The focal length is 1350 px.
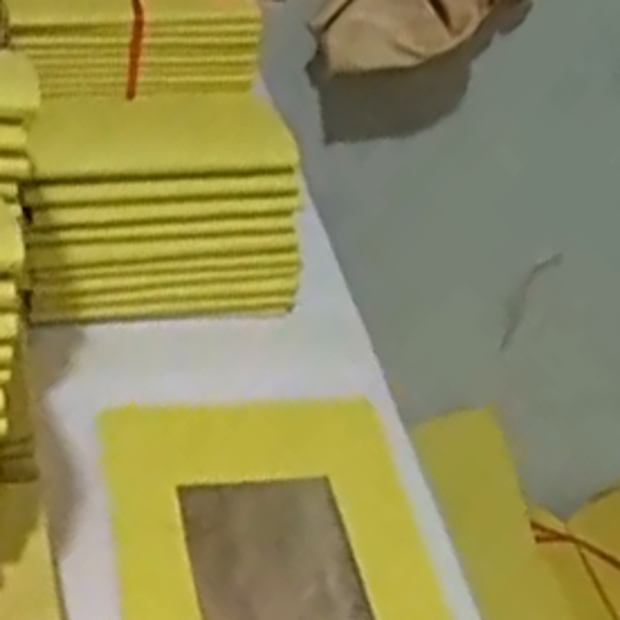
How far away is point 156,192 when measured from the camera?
783 mm

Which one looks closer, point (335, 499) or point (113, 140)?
point (335, 499)

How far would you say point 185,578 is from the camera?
675 mm

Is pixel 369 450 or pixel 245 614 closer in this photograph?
pixel 245 614

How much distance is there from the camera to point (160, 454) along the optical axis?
28.53 inches

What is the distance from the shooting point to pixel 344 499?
72.4 centimetres

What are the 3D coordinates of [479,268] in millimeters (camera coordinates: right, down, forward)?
(220, -54, 1762)

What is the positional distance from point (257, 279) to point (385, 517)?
19.1 centimetres

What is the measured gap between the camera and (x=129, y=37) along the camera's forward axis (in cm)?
85.2

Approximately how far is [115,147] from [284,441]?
24.3cm

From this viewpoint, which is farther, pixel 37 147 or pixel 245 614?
pixel 37 147

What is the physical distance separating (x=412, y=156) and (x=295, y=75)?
360 mm

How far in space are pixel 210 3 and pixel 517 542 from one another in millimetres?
679

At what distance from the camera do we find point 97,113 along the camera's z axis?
2.831 feet

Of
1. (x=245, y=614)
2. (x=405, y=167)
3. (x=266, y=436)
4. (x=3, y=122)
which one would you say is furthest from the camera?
(x=405, y=167)

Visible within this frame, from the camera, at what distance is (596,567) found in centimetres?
154.0

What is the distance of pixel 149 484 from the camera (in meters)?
0.719

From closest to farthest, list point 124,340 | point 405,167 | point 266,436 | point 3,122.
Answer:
point 3,122 < point 266,436 < point 124,340 < point 405,167

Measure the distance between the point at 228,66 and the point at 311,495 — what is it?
0.296m

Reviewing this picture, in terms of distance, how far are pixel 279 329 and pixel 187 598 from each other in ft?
0.796

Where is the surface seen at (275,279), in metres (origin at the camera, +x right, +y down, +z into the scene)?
(-0.022, -0.019, 0.846)

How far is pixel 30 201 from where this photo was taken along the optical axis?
0.783 metres

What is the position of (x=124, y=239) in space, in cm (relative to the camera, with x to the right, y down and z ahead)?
(-11.1, -4.2, 80.1)
